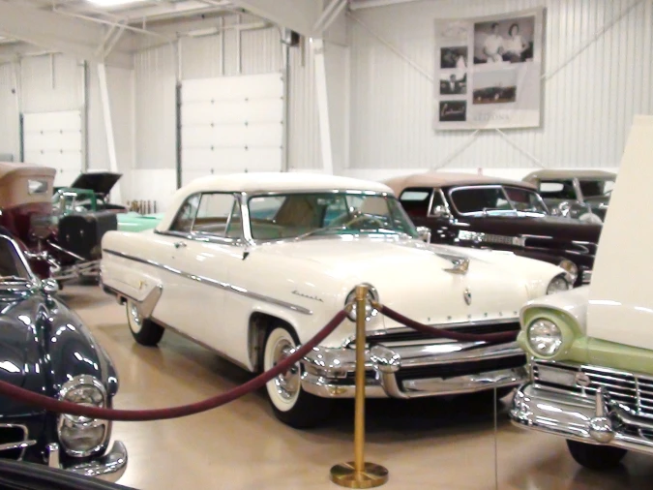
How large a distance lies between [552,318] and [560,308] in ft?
0.21

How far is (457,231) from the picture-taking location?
25.5 ft

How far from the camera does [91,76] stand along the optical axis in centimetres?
2094

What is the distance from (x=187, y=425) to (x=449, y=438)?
1634 mm

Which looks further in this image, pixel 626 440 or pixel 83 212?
pixel 83 212

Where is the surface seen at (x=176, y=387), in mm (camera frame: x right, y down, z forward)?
(-1096, 1043, 5651)

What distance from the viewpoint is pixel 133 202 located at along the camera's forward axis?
786 inches

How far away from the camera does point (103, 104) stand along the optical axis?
785 inches

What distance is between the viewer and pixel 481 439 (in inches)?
181

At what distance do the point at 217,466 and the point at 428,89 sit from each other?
1158cm

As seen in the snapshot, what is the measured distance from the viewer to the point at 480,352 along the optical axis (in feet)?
14.4

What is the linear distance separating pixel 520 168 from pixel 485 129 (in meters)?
1.01

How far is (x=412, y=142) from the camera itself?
14949 millimetres

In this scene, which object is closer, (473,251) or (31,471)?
(31,471)

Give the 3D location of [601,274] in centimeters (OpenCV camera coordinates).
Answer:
(136, 15, 381)

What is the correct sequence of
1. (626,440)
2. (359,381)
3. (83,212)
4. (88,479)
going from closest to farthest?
(88,479) < (626,440) < (359,381) < (83,212)

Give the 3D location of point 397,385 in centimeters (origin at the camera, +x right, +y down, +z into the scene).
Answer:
(38, 76, 418)

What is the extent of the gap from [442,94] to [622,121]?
336 centimetres

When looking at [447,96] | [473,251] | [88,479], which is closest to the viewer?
[88,479]

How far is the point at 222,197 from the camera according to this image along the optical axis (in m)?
5.90

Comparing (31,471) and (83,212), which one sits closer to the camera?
(31,471)

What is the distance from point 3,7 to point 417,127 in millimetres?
9256

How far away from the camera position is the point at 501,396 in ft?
17.5
